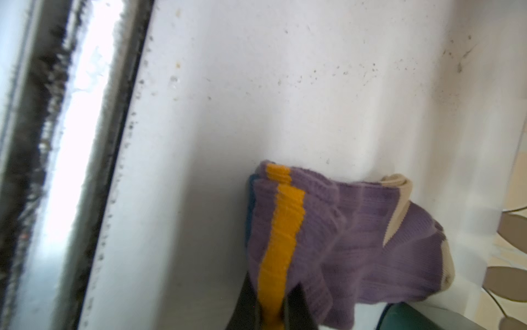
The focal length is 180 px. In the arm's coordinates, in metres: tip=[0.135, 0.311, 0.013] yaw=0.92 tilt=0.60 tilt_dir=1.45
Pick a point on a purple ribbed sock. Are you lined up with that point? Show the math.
Purple ribbed sock: at (371, 242)
Going straight down, the gripper lands at: (261, 258)
Offset right in the image ~ 0.076 m
Offset up in the image ~ -0.007 m (measured in the arm's xy plane; from this camera angle, the point appears above the landing spot)
Image right, in the arm's axes = (cos(yaw), sin(yaw)) = (cos(0.92), sin(0.92)) = (0.606, 0.796)
Image up, in the arm's axes = (-sin(yaw), cos(yaw)) = (-0.796, 0.606)
Move = offset right * image right + offset up * image up = 0.076 * (0.606, 0.796) + (-0.007) * (-0.796, 0.606) = (0.052, 0.056) m
Goal = tip + move = (0.135, 0.311) + (0.052, 0.056) = (0.187, 0.367) m
Length of the move = sqrt(0.052**2 + 0.056**2) = 0.076 m
Lined up (within 0.02 m)? 0.076 >= 0.02, so no
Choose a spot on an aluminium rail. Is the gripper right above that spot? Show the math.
Aluminium rail: at (72, 143)
Going straight down, the gripper lands at: (261, 258)
Offset right in the image ~ -0.065 m
Offset up in the image ~ 0.061 m
Image right, in the arm's axes = (cos(yaw), sin(yaw)) = (cos(0.92), sin(0.92)) = (0.606, 0.796)
Image up, in the arm's axes = (-sin(yaw), cos(yaw)) = (-0.796, 0.606)
Move = offset right * image right + offset up * image up = -0.065 * (0.606, 0.796) + 0.061 * (-0.796, 0.606) = (-0.088, -0.015) m
Goal = tip + move = (0.135, 0.311) + (-0.088, -0.015) = (0.047, 0.296) m
Length of the move = sqrt((-0.088)**2 + (-0.015)**2) = 0.089 m
Lined up (within 0.02 m)? 0.089 >= 0.02, so no
